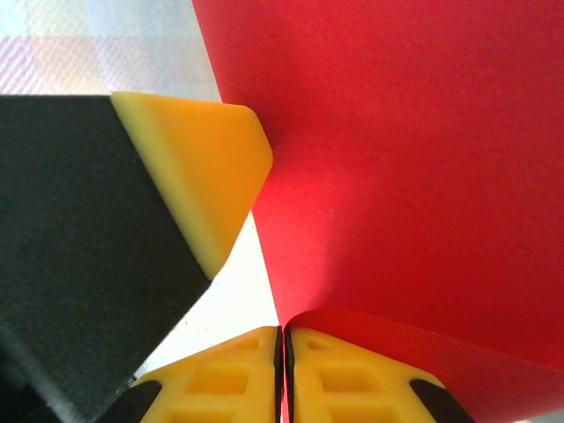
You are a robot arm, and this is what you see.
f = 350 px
Along the camera's viewing axis, pixel (x=27, y=212) is forty-seven millimetres out.
Along the camera's viewing axis, pixel (x=214, y=154) is sixty-seven millimetres out.
Along the camera's viewing axis, pixel (x=309, y=254) is eighty-four millimetres out.
Along the camera's viewing axis, pixel (x=382, y=154) is sixty-four millimetres out.
Along the camera's viewing axis, pixel (x=173, y=209) is sixty millimetres out.
Along the camera's viewing axis, pixel (x=133, y=23) is one hundred twenty-nine millimetres out.
